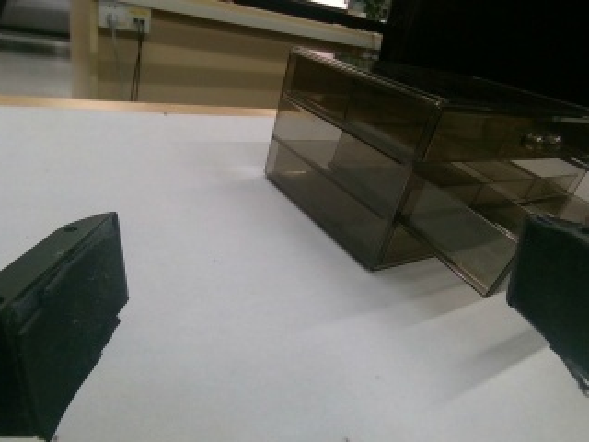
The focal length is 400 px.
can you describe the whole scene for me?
a smoky, see-through plastic organizer sits on a white tabletop, with its middle drawer pulled open. two dark gripper fingers come in from the left and right edges. behind the table there's a tan panel with a power outlet and some cables plugged in.

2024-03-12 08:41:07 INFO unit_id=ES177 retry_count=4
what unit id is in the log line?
the unit id is ES177.

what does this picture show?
it shows a gripper's view of a translucent brown drawer unit on a white table, with one drawer open.

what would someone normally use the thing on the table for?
it's normally used for storing and sorting small items.

For this image, determine the depth of the box at column 398, row 157.
About 0.227 metres

